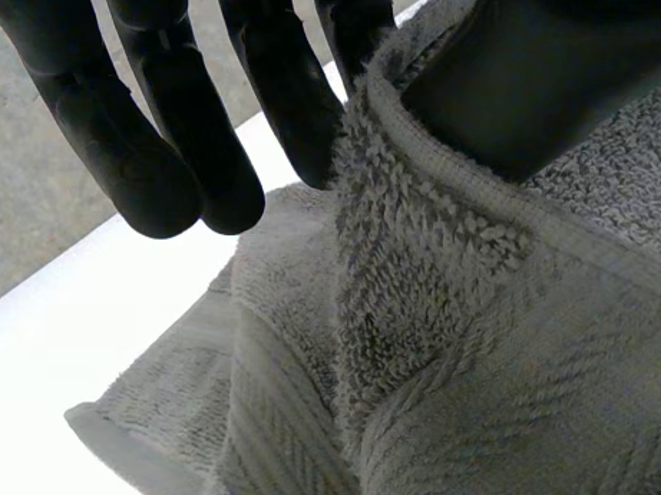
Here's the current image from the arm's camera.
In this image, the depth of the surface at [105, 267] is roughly 52.7 centimeters.
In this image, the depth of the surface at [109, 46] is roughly 60.5 centimeters.
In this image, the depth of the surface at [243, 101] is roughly 67.7 centimeters.
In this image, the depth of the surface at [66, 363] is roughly 41.1 centimeters.
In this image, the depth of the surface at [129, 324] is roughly 41.0 centimeters.
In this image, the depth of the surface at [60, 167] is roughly 61.5 centimeters.
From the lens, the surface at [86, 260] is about 56.9 centimeters away.
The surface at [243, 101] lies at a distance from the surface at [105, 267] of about 26.9 centimeters.
